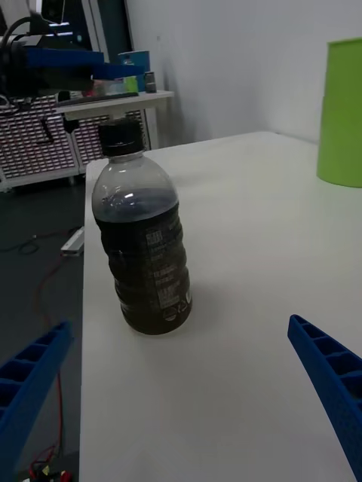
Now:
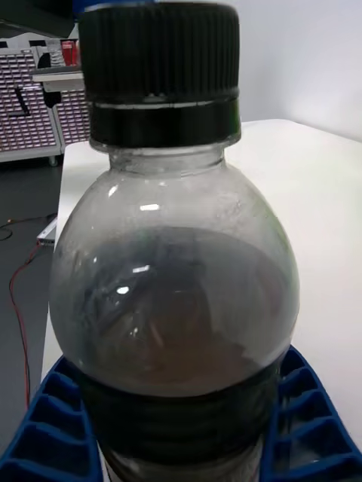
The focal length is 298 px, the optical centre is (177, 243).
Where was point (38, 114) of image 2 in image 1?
[58, 139]
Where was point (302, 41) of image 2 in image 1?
[274, 67]
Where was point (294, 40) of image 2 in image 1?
[268, 67]
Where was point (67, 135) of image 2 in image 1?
[84, 156]
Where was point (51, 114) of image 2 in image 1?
[70, 139]
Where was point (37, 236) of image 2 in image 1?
[61, 248]
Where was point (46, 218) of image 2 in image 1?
[68, 232]
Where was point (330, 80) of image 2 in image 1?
[297, 97]
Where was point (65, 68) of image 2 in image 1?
[83, 99]
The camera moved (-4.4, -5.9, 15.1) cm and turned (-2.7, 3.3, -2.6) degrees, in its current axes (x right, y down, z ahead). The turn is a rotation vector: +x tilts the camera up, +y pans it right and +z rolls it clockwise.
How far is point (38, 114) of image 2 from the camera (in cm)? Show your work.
Match in image 1: (58, 139)
Lens distortion: small
With the camera's turn undone = (58, 139) rotated by (2.7, -3.3, 2.6) degrees = (41, 114)
Disparity in x = 41 − 38 = 3 px, too small to triangulate
Depth ≈ 291.3 cm
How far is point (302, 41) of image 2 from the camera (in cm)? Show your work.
Match in image 1: (274, 67)
Lens distortion: too large to triangulate
Depth ≈ 73.1 cm
